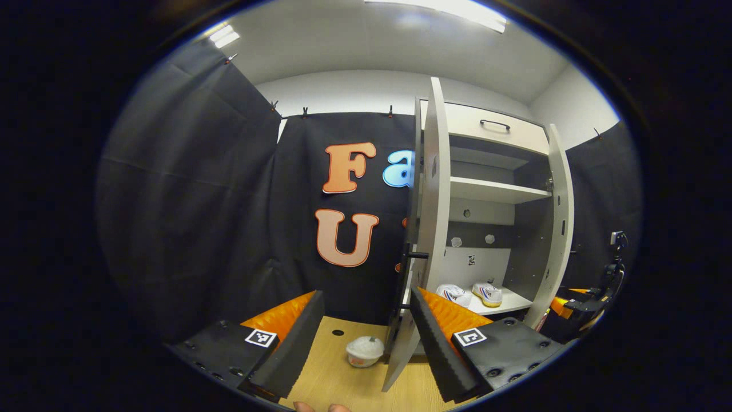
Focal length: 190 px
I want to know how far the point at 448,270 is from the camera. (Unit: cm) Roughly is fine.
It's 67 cm away.

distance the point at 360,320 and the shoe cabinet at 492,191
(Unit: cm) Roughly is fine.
Close to 89 cm.

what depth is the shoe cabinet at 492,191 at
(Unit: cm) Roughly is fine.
Maybe 53 cm.

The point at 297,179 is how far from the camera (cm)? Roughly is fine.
The depth is 91 cm.

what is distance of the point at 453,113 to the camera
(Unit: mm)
The camera is 497 mm from the point at 453,113.

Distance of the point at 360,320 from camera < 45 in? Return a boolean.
true

